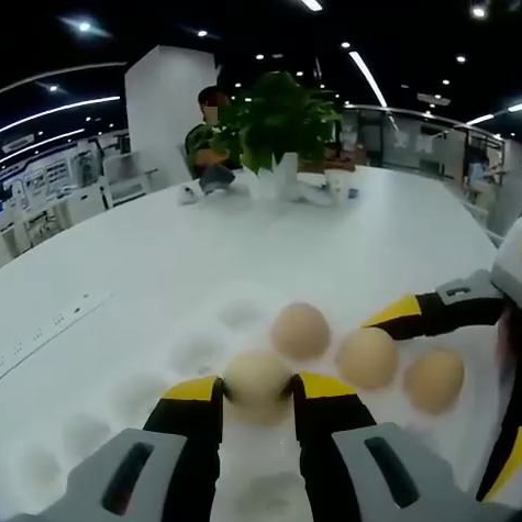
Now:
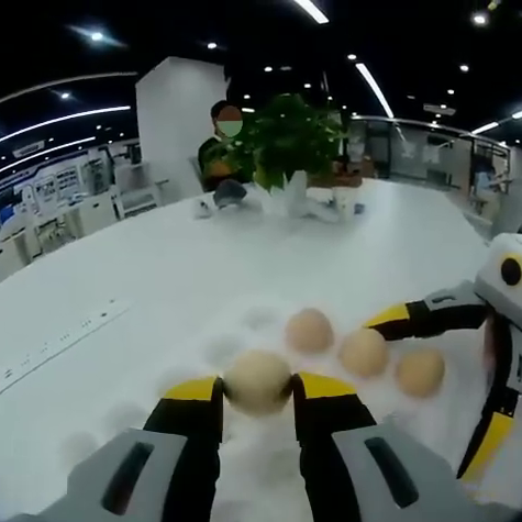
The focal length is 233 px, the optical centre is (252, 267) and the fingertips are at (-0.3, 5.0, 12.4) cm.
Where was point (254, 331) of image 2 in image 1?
[240, 326]
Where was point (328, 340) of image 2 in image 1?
[324, 340]
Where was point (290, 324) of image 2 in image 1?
[281, 320]
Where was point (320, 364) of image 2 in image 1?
[317, 367]
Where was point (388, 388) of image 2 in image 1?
[398, 401]
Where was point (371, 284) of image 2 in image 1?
[371, 273]
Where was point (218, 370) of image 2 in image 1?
[208, 369]
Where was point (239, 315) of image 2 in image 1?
[224, 308]
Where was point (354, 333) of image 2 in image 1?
[353, 333]
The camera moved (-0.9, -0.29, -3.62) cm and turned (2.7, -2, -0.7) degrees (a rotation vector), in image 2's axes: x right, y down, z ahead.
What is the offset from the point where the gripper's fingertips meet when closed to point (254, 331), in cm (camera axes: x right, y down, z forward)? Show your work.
In image 1: (240, 326)
Lens distortion: small
Corrected for the turn = (240, 326) rotated by (-2.7, 2, 0.7) degrees = (247, 338)
Disparity in x = 247 - 254 = -7 px, too small to triangulate
Estimated depth ≈ 20.9 cm
Right of the camera ≈ 0.2 cm
Down from the camera ≈ 5.9 cm
From the fingertips = (right, down, depth) - fingertips = (0.2, 5.9, 20.9) - (-0.3, 5.0, 12.4) = (0.5, 0.9, 8.5) cm
Would closing now pinch that exact spot? no
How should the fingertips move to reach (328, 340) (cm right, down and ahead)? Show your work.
In image 1: (324, 340)
Lens distortion: small
Corrected for the turn = (324, 340) rotated by (-2.7, 2, 0.7) degrees = (333, 354)
Disparity in y = 354 - 340 = 14 px
Pixels from centre = 354 - 267 = 87 px
Depth = (focal length * move down - pixels from centre * move ahead) / disparity = (233 * (-0.29) - 87 * (-3.62)) / 14 = (-67.57 - (-314.94)) / 14 = 247.37 / 14 = 17.7 cm
Right of the camera ≈ 6.1 cm
Down from the camera ≈ 5.9 cm
From the fingertips = (right, down, depth) - fingertips = (6.1, 5.9, 17.7) - (-0.3, 5.0, 12.4) = (6.4, 0.9, 5.3) cm
Would closing now pinch that exact spot? no
